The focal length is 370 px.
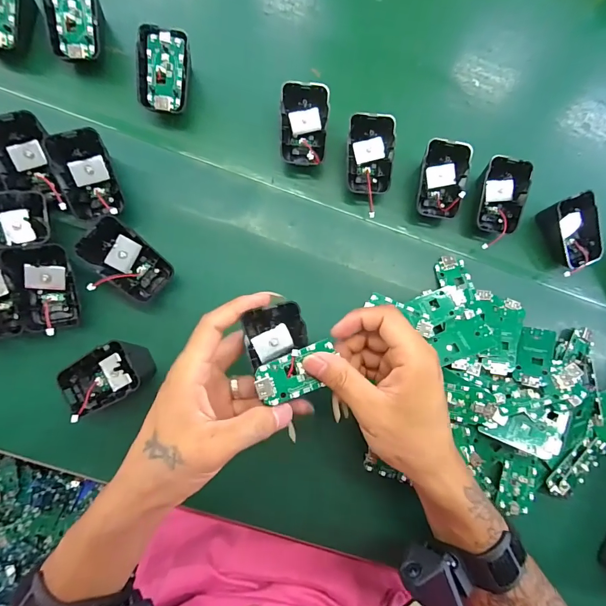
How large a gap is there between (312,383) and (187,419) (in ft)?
0.28

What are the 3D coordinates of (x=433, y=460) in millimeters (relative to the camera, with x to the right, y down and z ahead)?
(87, 103, 236)

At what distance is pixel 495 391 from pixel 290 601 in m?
0.28

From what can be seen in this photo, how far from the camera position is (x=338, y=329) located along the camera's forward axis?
26.1cm

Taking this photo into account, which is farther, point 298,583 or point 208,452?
point 298,583

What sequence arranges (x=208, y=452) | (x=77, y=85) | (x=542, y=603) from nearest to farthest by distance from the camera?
(x=208, y=452) → (x=542, y=603) → (x=77, y=85)

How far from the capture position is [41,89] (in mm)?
372

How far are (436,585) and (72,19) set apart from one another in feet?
1.81

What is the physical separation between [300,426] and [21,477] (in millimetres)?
591

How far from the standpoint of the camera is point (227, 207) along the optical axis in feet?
1.18

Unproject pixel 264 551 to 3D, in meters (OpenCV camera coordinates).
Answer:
(-0.037, 0.251, 0.375)

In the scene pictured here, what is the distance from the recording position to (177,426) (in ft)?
0.77

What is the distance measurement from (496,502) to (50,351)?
0.42 meters

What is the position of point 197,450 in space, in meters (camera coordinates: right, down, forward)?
(-0.063, 0.090, 0.231)

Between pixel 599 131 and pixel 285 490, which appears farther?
pixel 599 131

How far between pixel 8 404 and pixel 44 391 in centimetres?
2.9

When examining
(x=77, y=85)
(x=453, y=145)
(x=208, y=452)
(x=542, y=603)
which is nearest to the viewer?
(x=208, y=452)

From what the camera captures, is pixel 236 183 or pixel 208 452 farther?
pixel 236 183

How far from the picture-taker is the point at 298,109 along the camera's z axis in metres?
0.35

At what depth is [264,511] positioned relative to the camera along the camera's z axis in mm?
346

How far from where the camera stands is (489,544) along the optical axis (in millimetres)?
247

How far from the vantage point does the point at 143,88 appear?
35.2cm

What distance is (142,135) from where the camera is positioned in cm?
36.7
